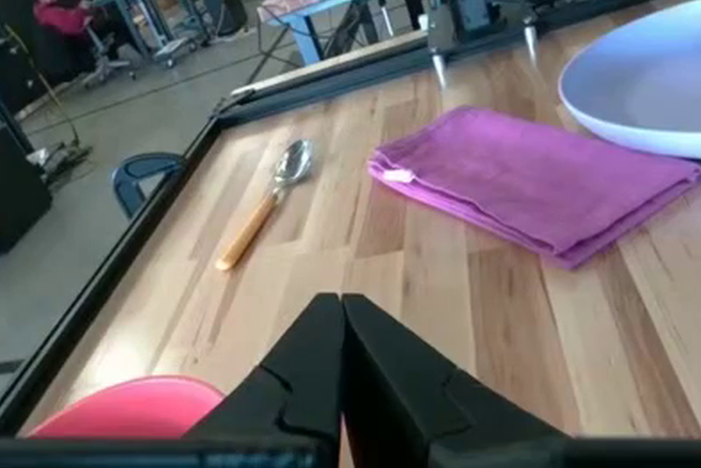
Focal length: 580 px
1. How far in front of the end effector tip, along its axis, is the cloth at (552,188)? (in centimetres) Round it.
Roughly 29 cm.
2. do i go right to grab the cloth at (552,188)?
yes
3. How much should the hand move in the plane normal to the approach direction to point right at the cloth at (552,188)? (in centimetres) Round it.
Right 17 cm and down 6 cm.
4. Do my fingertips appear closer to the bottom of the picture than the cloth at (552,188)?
Yes.
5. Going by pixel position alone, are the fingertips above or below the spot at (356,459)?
Above.
